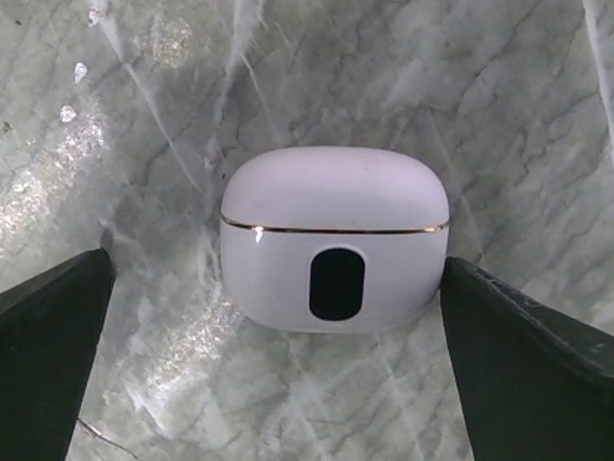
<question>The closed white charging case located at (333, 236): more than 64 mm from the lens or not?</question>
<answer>yes</answer>
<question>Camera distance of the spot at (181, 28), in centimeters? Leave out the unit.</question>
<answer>13.1</answer>
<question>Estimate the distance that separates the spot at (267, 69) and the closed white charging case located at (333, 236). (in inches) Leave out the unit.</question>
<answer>1.7</answer>
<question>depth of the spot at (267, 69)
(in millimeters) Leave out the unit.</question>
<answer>136</answer>
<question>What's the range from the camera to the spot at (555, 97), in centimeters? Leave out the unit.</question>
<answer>14.1</answer>
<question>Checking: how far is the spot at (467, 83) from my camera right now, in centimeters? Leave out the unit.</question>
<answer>13.9</answer>
